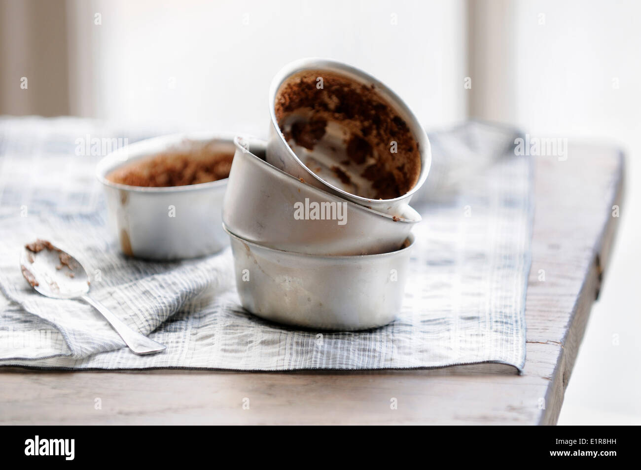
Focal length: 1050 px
[request] How much length does the tin rim at pixel (324, 256) have in metres? Round it. Just the number.
[reply] 0.08
[request] Please, the length of the metal baking tin at pixel (301, 212) in metres? Round it. Just the number.
[reply] 0.07
[request] Please report the distance between the lens and the tin rim at pixel (324, 256). Give it in metres. Round it. Just the number.
[reply] 0.42
